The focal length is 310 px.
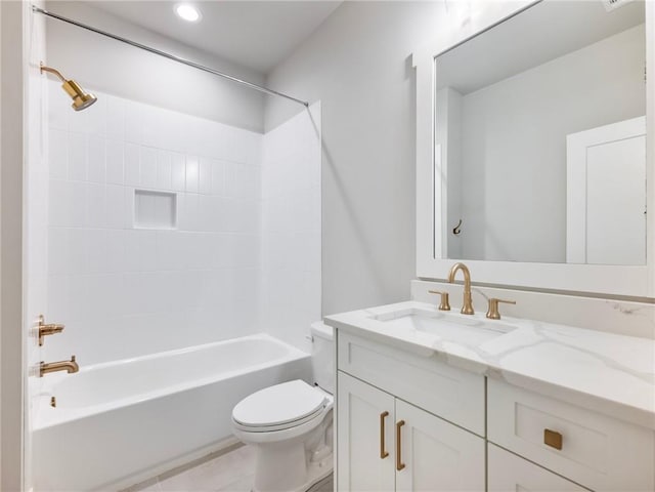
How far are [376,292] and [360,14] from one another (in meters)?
1.57

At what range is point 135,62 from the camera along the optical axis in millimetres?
2109

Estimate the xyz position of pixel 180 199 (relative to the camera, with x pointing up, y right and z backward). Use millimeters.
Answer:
(345, -1088, -2293)

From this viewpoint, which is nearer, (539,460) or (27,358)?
(539,460)

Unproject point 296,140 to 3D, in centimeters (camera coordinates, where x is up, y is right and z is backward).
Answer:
(79, -23, -232)

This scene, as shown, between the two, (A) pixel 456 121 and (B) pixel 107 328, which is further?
(B) pixel 107 328

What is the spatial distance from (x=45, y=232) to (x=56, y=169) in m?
0.39

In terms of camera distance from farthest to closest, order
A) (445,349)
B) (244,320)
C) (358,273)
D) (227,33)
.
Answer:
(244,320) > (227,33) > (358,273) > (445,349)

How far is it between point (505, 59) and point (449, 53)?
24cm

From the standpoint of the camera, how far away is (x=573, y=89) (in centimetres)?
101

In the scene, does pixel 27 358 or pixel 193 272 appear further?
pixel 193 272

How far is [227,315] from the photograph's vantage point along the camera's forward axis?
2512mm

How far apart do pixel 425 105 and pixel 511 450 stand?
131cm

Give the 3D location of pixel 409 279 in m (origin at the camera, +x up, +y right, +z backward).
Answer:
(-0.16, 0.40, -1.50)

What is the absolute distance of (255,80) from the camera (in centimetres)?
266

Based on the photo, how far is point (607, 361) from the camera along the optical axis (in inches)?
26.9

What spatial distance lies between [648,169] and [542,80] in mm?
445

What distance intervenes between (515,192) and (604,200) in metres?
0.26

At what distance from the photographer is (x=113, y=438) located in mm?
1493

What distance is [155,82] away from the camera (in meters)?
2.19

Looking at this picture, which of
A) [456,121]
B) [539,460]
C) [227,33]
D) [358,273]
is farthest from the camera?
[227,33]

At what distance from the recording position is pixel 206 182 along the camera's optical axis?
241 cm

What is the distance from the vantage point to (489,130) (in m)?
1.23
